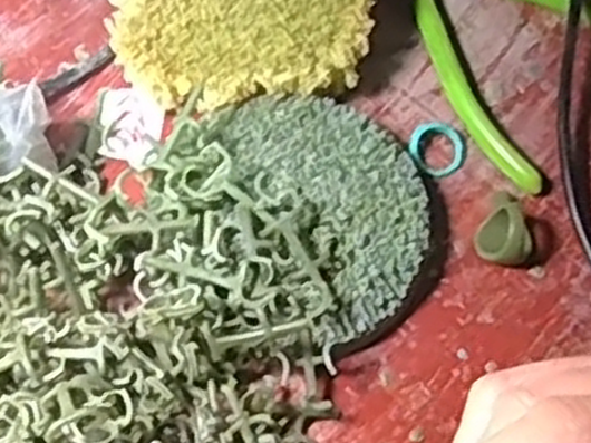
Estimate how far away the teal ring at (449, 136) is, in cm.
35.5
